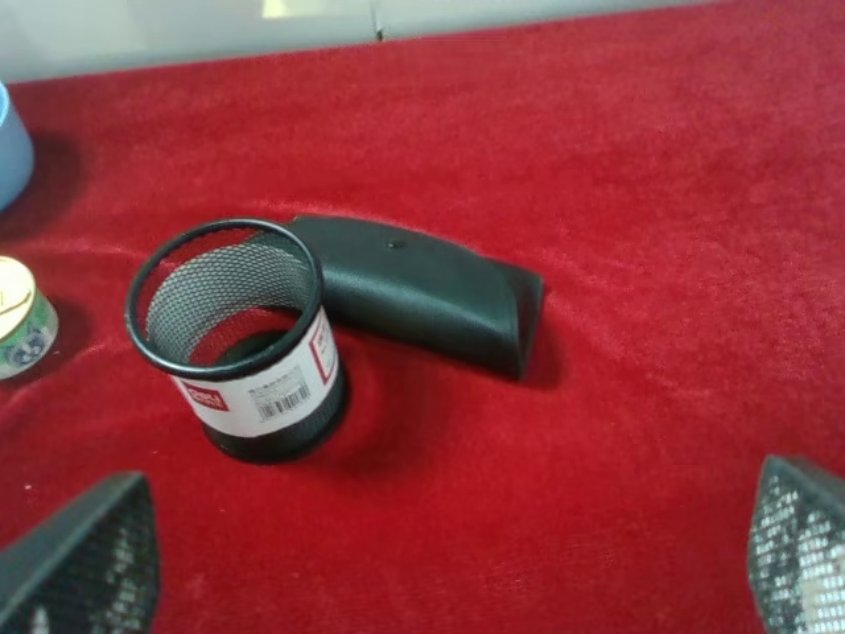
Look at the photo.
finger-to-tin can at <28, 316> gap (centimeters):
39
